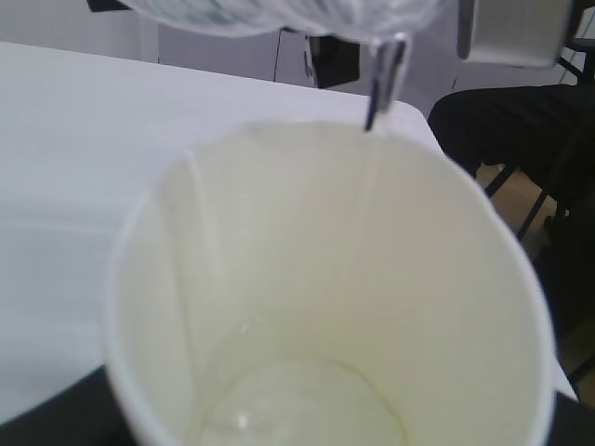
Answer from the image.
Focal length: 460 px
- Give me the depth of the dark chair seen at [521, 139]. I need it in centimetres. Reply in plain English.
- Roughly 103.0 centimetres.
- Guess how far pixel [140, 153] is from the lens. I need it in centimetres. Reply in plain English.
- Roughly 33.6 centimetres from the viewpoint.
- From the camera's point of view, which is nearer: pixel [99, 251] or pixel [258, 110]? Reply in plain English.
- Pixel [99, 251], by the look of it.
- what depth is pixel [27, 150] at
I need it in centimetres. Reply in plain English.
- The depth is 31.7 centimetres.
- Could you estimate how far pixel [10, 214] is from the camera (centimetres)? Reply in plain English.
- Somewhere near 26.3 centimetres.
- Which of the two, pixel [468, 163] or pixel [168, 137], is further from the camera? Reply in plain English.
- Pixel [468, 163].
